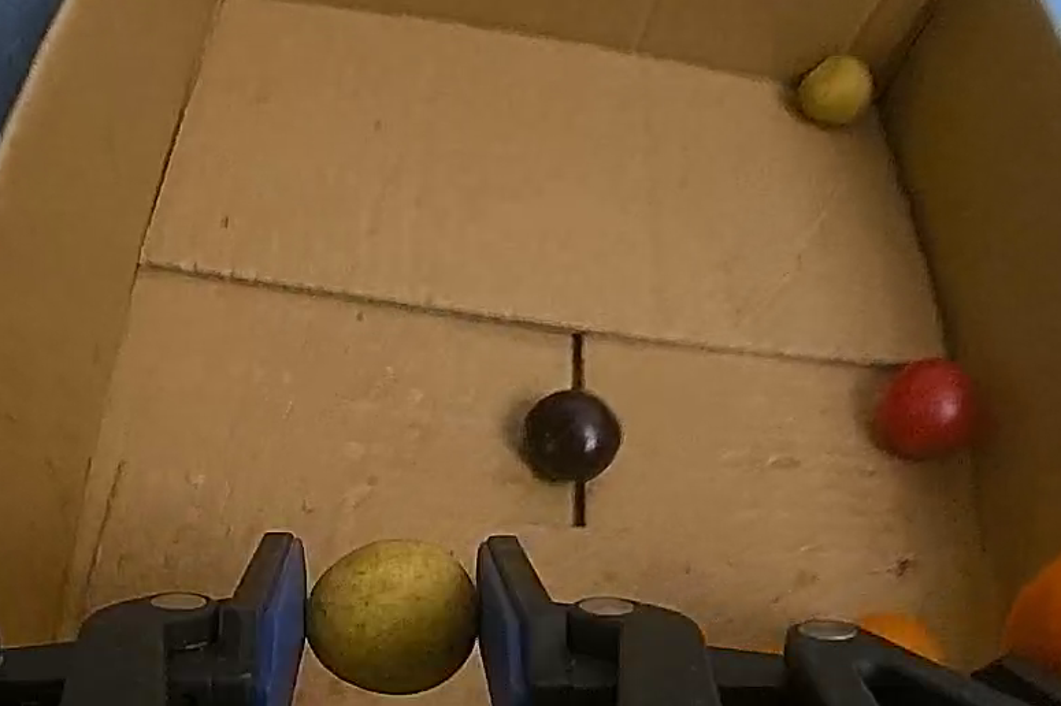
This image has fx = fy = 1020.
1. Sweeping your eyes across the image from right to left, which do you reach first, the red fruit at (924, 408) or the yellow-green fruit at (393, 617)?
A) the red fruit
B) the yellow-green fruit
A)
2. If a vertical crop line were drawn between the yellow-green fruit at (393, 617) and the dark plum-like fruit at (571, 435), which side, left or right, should you keep to retain the yellow-green fruit at (393, 617)?
A) left
B) right
A)
3. Would pushing the dark plum-like fruit at (571, 435) to the right, as seen from the camera, move it toward the red fruit at (924, 408)?
A) yes
B) no
A)
4. Which of the red fruit at (924, 408) or the yellow-green fruit at (393, 617) has the larger y coordinate if y increases downward in the image?
A) the red fruit
B) the yellow-green fruit
B)
5. Sorting objects by depth in ascending order, with depth measured from the camera, which comes last, the yellow-green fruit at (393, 617) or the red fruit at (924, 408)?
A) the red fruit
B) the yellow-green fruit
A)
